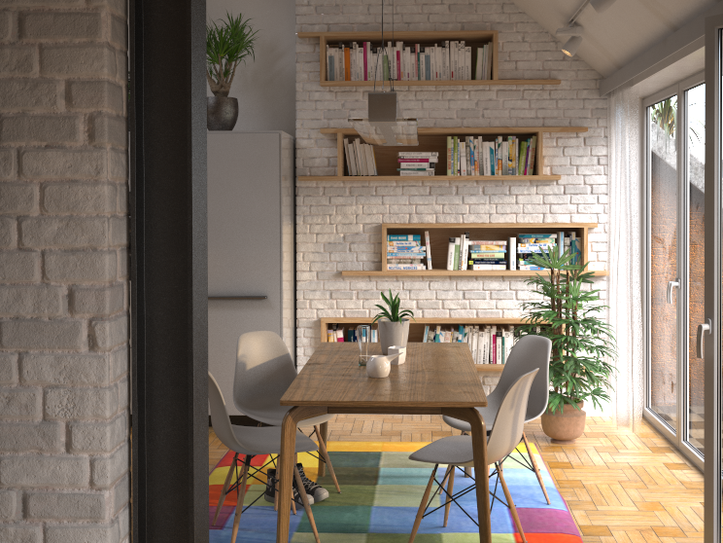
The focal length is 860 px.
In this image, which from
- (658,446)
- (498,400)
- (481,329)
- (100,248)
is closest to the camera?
(100,248)

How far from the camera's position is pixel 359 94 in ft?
20.1

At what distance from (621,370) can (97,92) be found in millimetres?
4520

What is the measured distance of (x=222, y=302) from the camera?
581 centimetres

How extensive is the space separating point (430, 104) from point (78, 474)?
15.4 ft

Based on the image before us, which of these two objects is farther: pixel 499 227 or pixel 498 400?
pixel 499 227

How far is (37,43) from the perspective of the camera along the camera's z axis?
178 cm

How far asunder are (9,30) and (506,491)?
284cm

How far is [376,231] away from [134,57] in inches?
172

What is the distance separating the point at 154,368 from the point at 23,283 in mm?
345

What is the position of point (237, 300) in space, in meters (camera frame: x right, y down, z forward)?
(-0.83, 0.19, 5.81)

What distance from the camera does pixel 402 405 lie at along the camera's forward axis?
3.33m

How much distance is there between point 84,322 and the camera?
1820 mm

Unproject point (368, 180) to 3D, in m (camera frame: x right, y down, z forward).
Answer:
(0.05, -0.65, 6.15)

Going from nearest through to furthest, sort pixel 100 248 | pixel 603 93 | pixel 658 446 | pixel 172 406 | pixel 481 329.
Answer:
pixel 100 248 → pixel 172 406 → pixel 658 446 → pixel 603 93 → pixel 481 329

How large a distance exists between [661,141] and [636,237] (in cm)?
73

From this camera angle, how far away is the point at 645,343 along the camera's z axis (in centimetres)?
604

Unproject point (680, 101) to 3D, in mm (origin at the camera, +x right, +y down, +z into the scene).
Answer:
(1925, -1021, 5088)

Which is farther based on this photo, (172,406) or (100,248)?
(172,406)

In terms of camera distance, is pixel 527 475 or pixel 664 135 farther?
pixel 664 135

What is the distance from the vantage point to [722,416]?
11.2 feet

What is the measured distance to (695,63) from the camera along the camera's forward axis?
4.50 m

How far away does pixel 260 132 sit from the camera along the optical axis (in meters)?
5.71
